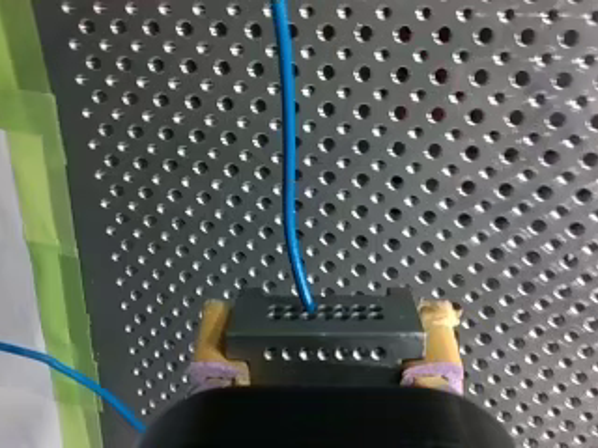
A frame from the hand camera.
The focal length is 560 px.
- I need to know which is nearer the camera, the spot at pixel (66, 55) or the spot at pixel (0, 420).
- The spot at pixel (66, 55)
- What's the depth of the spot at pixel (264, 38) in this frame?
- Around 29.7 centimetres
- How far do you reckon the spot at pixel (0, 420) is from the spot at pixel (264, 38)?
- Around 40.2 centimetres
- Work out how far the spot at pixel (66, 55) is from the spot at pixel (12, 243).
- Around 14.6 centimetres
